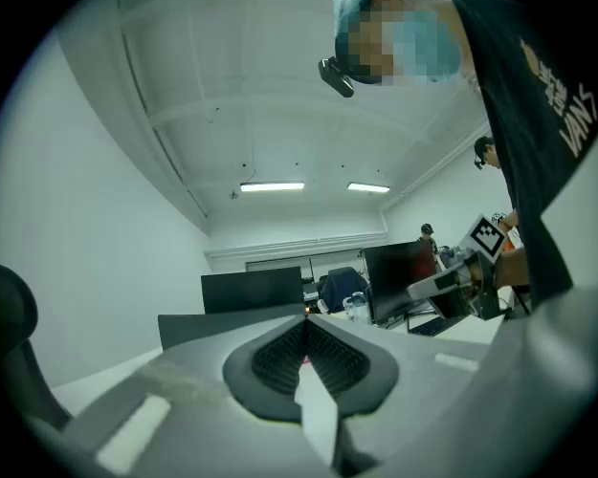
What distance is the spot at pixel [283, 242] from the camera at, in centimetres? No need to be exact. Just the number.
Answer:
353
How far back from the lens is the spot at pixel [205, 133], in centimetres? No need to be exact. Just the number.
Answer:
182
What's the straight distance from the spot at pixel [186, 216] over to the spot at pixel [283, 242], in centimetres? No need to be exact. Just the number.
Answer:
219
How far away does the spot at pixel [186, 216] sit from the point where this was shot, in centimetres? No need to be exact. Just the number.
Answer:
234
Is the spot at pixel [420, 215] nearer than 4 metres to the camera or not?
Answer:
yes
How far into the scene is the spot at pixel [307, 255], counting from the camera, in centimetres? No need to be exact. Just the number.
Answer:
397
